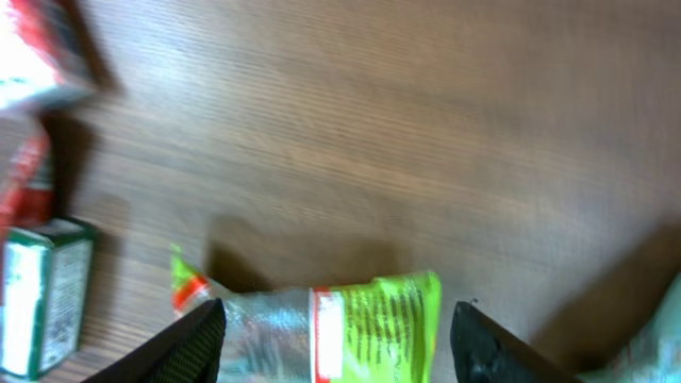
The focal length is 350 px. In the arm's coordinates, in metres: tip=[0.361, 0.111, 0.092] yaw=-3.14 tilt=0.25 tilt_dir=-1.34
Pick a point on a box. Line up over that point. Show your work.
Box: pixel (48, 249)
Going straight down, the gripper lands at: (349, 218)
Error right in the image ≈ -0.163 m
Error up in the image ≈ -0.015 m
Image right, in the arm's axes = (cos(yaw), sin(yaw)) = (cos(-3.14), sin(-3.14)) = (-1.000, -0.002)
Image up, in the arm's axes = (-sin(yaw), cos(yaw)) = (0.002, -1.000)
Move = error right · image right + error up · image up = -0.163 · (-1.000, -0.002) + (-0.015) · (0.002, -1.000) = (0.163, 0.015) m
Goal = tip + move = (0.361, 0.111) + (0.163, 0.015) = (0.524, 0.126) m
Distance to move = √(0.163² + 0.015²) = 0.164 m
Lined up before the move (within 0.02 m)? 0.164 ≥ 0.02, so no
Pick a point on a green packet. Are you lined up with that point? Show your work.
Green packet: pixel (342, 334)
Going straight down, the gripper lands at: (349, 218)
Error right in the image ≈ -0.002 m
Error up in the image ≈ -0.048 m
Image right, in the arm's axes = (cos(yaw), sin(yaw)) = (cos(-3.14), sin(-3.14)) = (-1.000, -0.002)
Image up, in the arm's axes = (-sin(yaw), cos(yaw)) = (0.002, -1.000)
Move = error right · image right + error up · image up = -0.002 · (-1.000, -0.002) + (-0.048) · (0.002, -1.000) = (0.002, 0.048) m
Goal = tip + move = (0.361, 0.111) + (0.002, 0.048) = (0.363, 0.159) m
Distance to move = √(0.002² + 0.048²) = 0.048 m
Lined up (within 0.02 m)? 0.048 ≥ 0.02, so no
